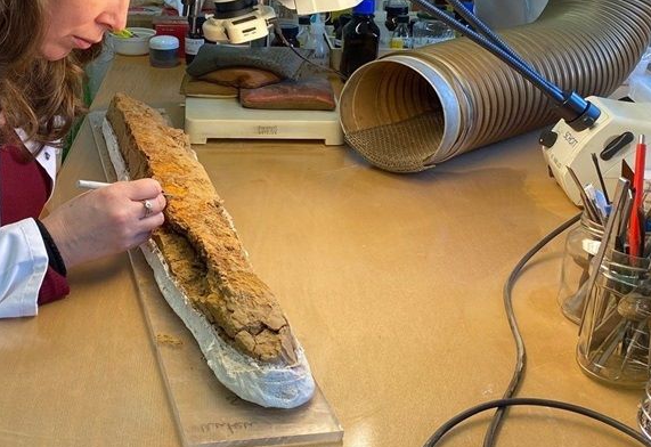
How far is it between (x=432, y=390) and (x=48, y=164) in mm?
720

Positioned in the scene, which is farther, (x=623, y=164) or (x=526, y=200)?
(x=526, y=200)

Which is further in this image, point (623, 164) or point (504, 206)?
point (504, 206)

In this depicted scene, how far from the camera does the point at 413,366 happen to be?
2.96 feet

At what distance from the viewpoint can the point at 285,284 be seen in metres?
1.03

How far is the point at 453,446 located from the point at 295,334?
0.20 metres

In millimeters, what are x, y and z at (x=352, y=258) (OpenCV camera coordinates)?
(30, 40, 1104)

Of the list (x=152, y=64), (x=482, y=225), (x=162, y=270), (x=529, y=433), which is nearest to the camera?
(x=529, y=433)

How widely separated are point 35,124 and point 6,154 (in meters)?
0.08

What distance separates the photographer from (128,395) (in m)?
0.81

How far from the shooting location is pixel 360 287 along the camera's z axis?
3.39ft

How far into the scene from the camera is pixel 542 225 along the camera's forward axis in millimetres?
1237

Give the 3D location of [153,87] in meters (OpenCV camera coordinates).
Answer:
(-0.32, -0.26, 1.65)

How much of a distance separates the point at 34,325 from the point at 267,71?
759 millimetres

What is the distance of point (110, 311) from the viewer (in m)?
0.94

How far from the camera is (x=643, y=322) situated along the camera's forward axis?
2.95ft

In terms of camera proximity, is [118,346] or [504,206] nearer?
[118,346]

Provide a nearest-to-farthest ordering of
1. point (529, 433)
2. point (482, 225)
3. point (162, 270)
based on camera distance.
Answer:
point (529, 433) < point (162, 270) < point (482, 225)

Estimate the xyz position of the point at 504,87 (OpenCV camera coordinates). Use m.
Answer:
(0.26, -0.20, 1.38)

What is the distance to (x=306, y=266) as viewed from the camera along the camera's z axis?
42.2 inches

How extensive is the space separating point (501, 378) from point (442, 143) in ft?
1.63

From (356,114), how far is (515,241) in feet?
1.25

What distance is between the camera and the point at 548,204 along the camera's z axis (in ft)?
4.27
